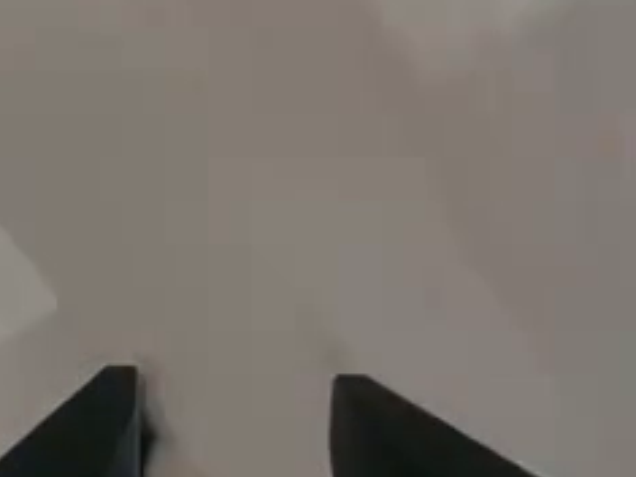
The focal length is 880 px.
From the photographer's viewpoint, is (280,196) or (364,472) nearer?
(364,472)

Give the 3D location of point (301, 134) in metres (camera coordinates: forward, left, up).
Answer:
(0.200, 0.004, 0.023)

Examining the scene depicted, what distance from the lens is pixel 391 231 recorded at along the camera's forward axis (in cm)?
20.9

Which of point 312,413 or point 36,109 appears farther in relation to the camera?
point 312,413

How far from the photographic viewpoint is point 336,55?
194mm

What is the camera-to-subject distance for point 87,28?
0.19 m

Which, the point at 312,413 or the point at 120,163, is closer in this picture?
the point at 120,163

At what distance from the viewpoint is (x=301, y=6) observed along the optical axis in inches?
7.50

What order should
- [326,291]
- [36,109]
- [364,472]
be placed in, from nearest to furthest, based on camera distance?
[364,472]
[36,109]
[326,291]

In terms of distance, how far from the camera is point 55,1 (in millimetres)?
185

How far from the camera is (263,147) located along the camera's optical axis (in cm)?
20.0

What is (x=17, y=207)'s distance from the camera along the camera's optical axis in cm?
20.0

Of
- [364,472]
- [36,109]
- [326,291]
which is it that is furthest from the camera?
[326,291]

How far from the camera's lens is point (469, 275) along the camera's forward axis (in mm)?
214

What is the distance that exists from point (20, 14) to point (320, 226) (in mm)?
83

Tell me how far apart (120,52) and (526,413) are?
0.431ft

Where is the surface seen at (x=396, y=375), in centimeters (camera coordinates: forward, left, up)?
(22.2, -1.8, -3.3)

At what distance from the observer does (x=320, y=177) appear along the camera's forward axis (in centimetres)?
20.3

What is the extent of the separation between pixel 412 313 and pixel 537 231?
0.110 feet

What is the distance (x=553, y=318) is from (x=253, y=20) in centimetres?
9.9

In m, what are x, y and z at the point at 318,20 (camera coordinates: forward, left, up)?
(0.192, 0.001, 0.047)

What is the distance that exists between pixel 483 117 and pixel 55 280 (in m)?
0.11

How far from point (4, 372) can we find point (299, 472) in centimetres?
8.0
